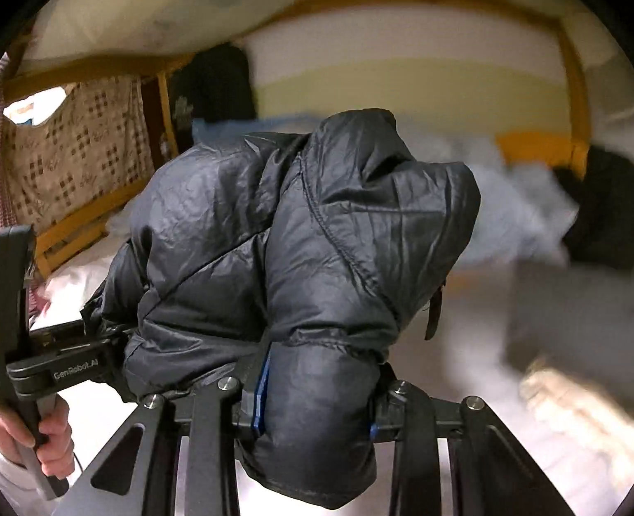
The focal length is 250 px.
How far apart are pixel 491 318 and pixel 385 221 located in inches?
14.44

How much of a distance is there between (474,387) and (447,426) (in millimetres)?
248

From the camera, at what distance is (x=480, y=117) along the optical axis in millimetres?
750

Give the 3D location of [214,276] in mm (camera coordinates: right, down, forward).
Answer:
(-49, 9, 114)

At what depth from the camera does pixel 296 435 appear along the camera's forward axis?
0.070 m

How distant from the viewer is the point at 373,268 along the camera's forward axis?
92mm

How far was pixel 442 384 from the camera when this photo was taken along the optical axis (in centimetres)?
25.3

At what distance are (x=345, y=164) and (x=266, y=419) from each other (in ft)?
0.342

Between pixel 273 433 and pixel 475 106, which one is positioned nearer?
pixel 273 433

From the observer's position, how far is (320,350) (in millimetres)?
83

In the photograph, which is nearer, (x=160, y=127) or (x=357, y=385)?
(x=357, y=385)

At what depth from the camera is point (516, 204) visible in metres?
0.425

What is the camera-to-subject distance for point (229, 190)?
0.397 feet

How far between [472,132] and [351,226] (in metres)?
1.051

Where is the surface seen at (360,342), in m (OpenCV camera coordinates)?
(0.015, 0.030, 0.085)

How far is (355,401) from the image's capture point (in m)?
0.076

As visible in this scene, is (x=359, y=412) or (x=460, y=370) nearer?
(x=359, y=412)
